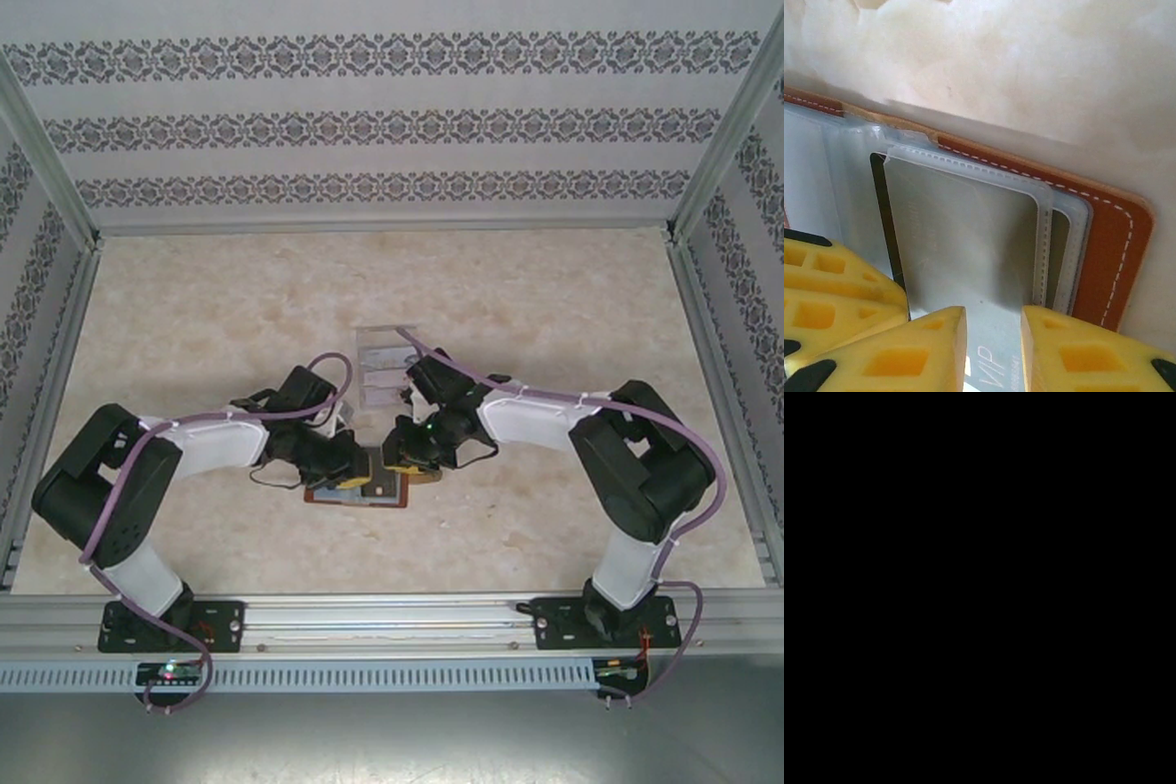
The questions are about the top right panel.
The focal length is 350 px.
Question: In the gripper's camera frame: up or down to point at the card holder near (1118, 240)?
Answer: up

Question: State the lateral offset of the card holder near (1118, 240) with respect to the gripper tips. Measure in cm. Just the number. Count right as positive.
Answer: 3

